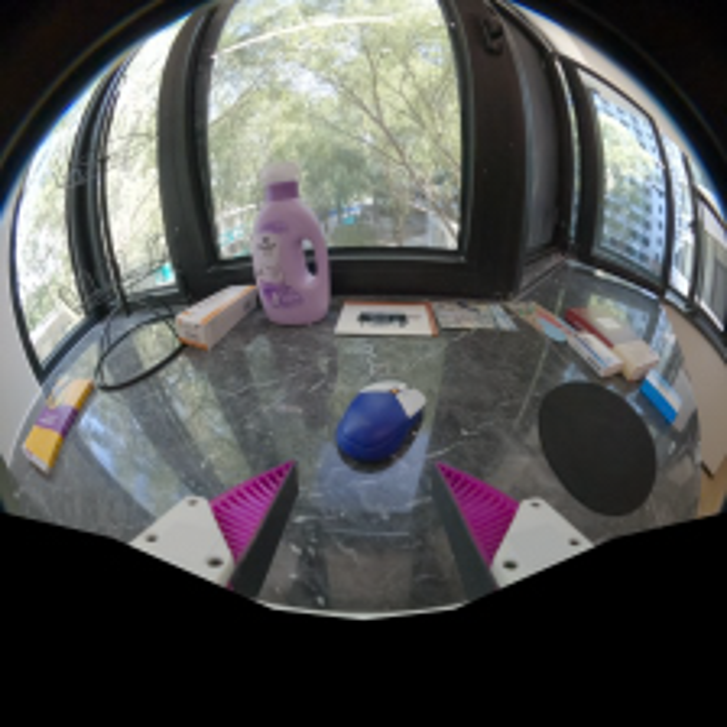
Between the pale flat box and the glossy table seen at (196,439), the nearer to the camera turns out to be the glossy table.
Measured point to point, the purple detergent bottle seen at (290,254) and the blue mouse seen at (378,423) are 297 mm apart.
A grasp on the blue mouse requires a jaw opening of about 65 mm.
From the camera's viewpoint, the farther of the purple detergent bottle and the round black disc is the purple detergent bottle.
